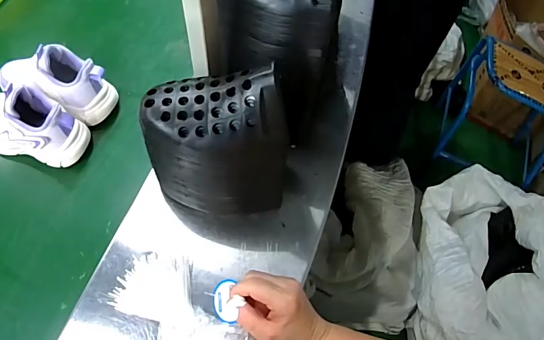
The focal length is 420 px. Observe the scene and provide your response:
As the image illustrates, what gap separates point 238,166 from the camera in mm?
438

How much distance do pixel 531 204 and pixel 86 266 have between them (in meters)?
1.17

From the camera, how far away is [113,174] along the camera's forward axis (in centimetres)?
54.3

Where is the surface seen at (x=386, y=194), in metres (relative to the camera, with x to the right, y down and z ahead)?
(0.317, 0.070, 1.108)

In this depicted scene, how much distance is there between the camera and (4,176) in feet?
1.76

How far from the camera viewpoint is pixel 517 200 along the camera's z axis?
1056mm

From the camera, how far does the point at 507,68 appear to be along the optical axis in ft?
3.32

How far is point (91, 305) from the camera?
438mm

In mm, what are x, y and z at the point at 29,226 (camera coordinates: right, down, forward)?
(-333, 85, 506)

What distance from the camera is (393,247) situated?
1013mm

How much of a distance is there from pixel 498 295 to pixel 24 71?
122.6 centimetres

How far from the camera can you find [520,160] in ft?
4.69

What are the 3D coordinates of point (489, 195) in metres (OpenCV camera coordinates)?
(0.669, 0.087, 1.141)

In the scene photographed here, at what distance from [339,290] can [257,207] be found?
0.61m

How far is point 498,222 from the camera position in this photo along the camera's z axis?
42.19 inches
